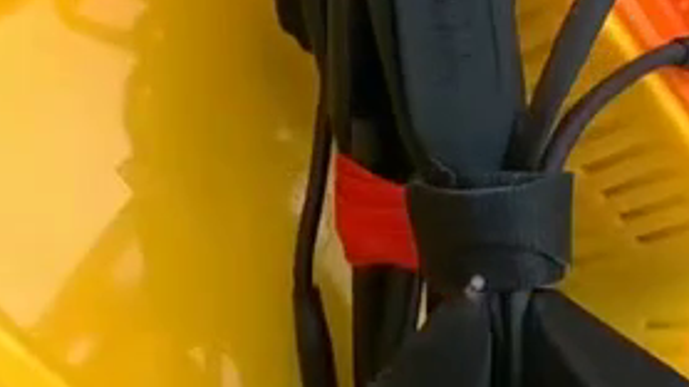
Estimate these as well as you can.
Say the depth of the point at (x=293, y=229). In this image, the depth of the point at (x=293, y=229) is roughly 17.4cm.
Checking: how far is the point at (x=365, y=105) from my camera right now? In camera coordinates, the point at (x=365, y=105) has a depth of 11.6cm.
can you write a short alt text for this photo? a bundle of dark cables strapped together in front of a glossy yellow surface.
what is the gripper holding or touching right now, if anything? the dark shapes at the bottom look like gripper fingers right up against the bundled cables, but it's hard to tell if they're actually gripping it.
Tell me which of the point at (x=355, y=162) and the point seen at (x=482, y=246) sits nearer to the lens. Comparing how far the point at (x=355, y=162) and the point seen at (x=482, y=246) are from the camera, the nearer is the point seen at (x=482, y=246).
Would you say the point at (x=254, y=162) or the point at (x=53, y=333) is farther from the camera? For the point at (x=254, y=162) versus the point at (x=53, y=333), the deeper object is the point at (x=254, y=162).
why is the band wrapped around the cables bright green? it isn't green, the band around the cables is black with a red section.
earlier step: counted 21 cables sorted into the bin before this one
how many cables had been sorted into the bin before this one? 21 cables had been sorted into the bin.
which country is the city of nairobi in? nairobi is in kenya.
